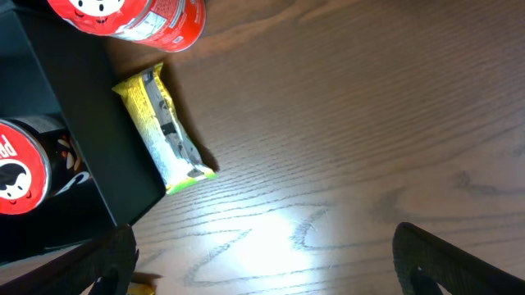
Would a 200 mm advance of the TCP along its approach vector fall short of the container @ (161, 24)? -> no
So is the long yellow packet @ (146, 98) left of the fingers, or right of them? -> left
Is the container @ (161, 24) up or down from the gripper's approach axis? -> up
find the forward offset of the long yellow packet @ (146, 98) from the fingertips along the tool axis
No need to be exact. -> 169 mm
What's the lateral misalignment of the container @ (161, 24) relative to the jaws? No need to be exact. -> left by 69 mm
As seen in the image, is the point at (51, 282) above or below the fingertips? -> below
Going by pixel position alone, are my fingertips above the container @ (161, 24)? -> no
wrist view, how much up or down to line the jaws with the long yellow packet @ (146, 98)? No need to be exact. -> up by 9 mm
